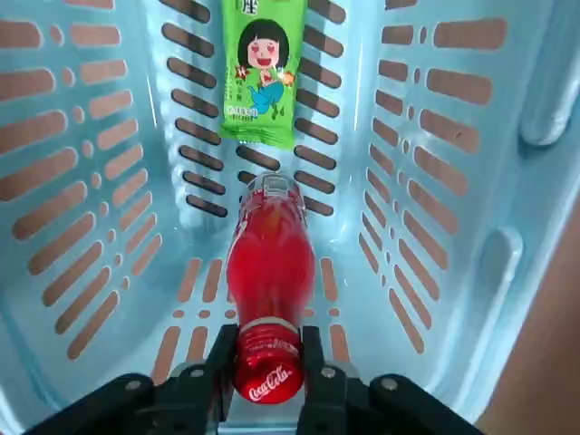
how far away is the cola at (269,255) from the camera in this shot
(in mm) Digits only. 179
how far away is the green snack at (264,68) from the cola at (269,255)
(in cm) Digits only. 12.5
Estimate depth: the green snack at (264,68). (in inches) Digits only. 8.9
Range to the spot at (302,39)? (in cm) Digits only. 24.8
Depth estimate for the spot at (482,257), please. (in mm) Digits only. 142
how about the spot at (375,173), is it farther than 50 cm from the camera No.
